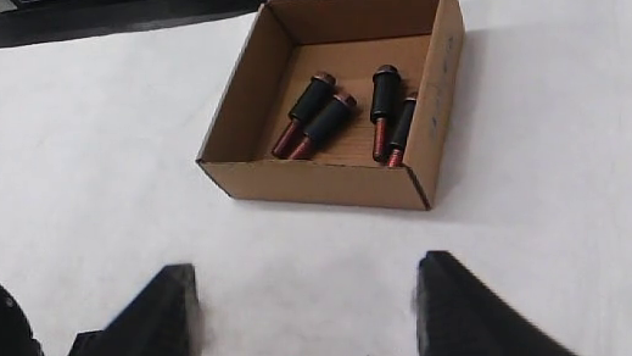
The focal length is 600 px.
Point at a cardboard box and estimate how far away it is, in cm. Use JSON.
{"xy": [428, 121], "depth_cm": 35.3}
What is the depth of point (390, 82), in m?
0.40
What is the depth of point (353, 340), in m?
0.33
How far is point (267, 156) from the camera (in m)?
0.43
